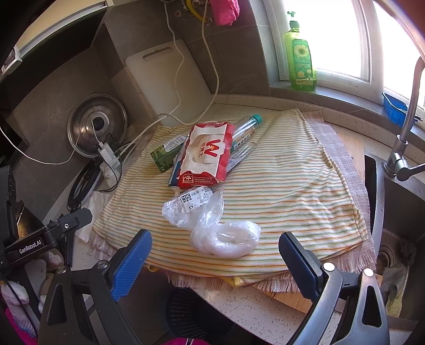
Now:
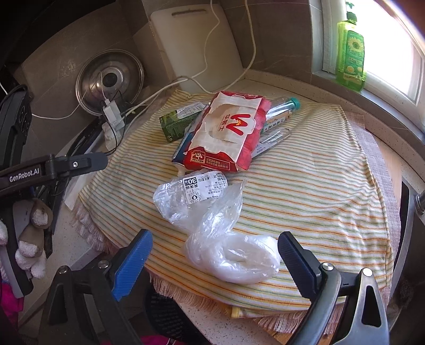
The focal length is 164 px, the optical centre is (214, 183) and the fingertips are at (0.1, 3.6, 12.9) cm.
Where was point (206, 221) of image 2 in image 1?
[201, 218]
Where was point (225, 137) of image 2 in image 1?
[204, 160]
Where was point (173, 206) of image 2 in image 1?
[177, 216]
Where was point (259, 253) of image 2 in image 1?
[242, 232]
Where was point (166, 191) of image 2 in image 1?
[170, 206]
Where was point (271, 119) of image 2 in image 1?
[238, 138]
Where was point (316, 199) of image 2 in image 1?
[281, 189]
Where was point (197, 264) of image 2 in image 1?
[201, 248]
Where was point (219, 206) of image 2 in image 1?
[208, 208]
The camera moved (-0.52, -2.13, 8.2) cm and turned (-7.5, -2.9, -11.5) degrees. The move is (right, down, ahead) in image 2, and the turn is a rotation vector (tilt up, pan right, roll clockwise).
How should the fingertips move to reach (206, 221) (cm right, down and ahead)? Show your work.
Same point in image 1: (201, 218)
Lens distortion: small
Corrected for the turn = (201, 218) rotated by (7.5, 2.9, 11.5) degrees = (205, 194)
Parallax in y = 194 − 221 = -27 px
Pixels from centre = 194 − 183 = 11 px
Depth = (focal length × move down − pixels from centre × move ahead) / parallax = (164 × (-2.13) − 11 × 8.2) / (-27) = (-349.32 − 90.2) / (-27) = -439.52 / (-27) = 16.3 cm
Right of the camera = (x − centre x) × depth / focal length = (206 − 214) × 16.3 / 164 = -0.8 cm
Down from the camera = (y − centre y) × depth / focal length = (221 − 183) × 16.3 / 164 = 3.8 cm
Offset = (right, down, depth) − fingertips = (-0.8, 3.8, 16.3) − (0.1, 3.6, 12.9) = (-0.9, 0.2, 3.4) cm
If I closed now, would that point be between the fingertips? no
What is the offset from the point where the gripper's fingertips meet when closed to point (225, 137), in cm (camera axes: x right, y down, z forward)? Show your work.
Same point in image 1: (204, 160)
Lens distortion: small
Corrected for the turn = (204, 160) rotated by (7.5, 2.9, 11.5) degrees = (219, 137)
Parallax in x = 219 − 225 = -6 px, too small to triangulate
Estimated depth ≈ 22.8 cm
Right of the camera ≈ 1.6 cm
Down from the camera ≈ -6.7 cm
Offset = (right, down, depth) − fingertips = (1.6, -6.7, 22.8) − (0.1, 3.6, 12.9) = (1.5, -10.3, 9.9) cm
If I closed now, would that point be between the fingertips? no
